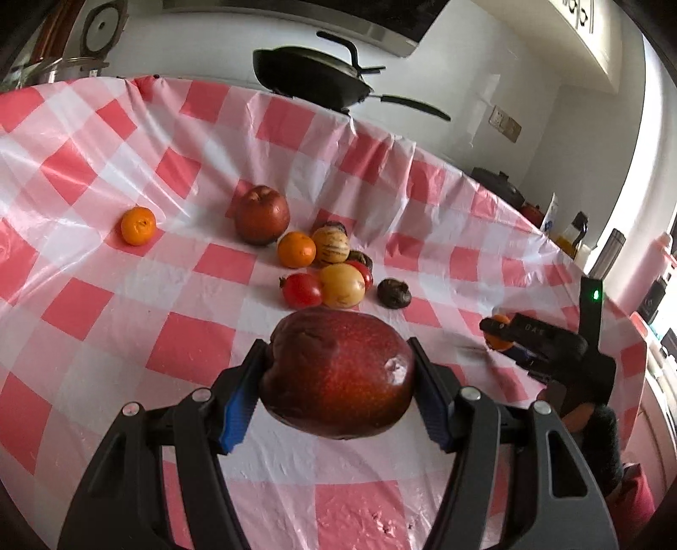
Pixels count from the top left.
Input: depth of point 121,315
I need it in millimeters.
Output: 146 mm.
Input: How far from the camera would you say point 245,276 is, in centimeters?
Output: 24.5 cm.
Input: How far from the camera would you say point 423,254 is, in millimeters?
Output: 388 mm.
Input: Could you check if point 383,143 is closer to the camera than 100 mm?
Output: No.
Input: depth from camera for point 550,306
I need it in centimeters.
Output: 34.2 cm.
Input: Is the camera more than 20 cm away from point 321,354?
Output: No.
